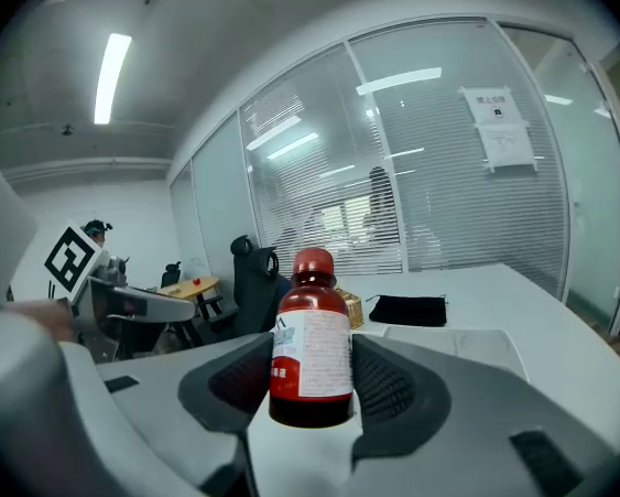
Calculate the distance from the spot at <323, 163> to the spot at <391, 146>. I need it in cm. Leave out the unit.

41.6

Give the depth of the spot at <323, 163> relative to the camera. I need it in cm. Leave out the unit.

97.6

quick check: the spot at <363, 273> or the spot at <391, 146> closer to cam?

spot at <391, 146>

